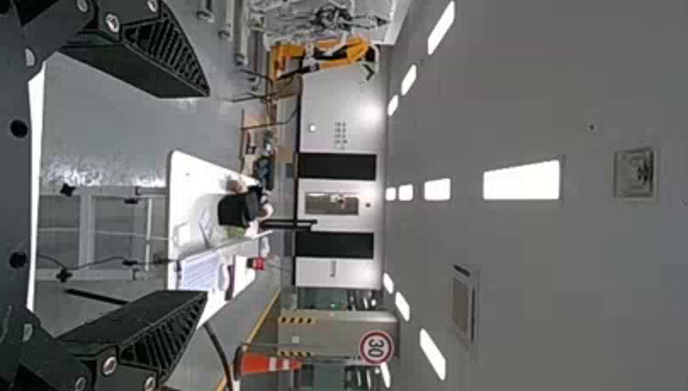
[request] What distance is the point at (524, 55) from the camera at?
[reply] 300.8 cm
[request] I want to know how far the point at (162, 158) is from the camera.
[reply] 253.7 cm
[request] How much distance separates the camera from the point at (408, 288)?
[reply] 681.9 cm
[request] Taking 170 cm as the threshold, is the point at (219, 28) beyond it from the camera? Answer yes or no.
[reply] yes
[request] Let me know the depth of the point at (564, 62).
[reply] 248.2 cm
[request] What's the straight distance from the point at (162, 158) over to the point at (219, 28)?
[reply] 170.5 cm
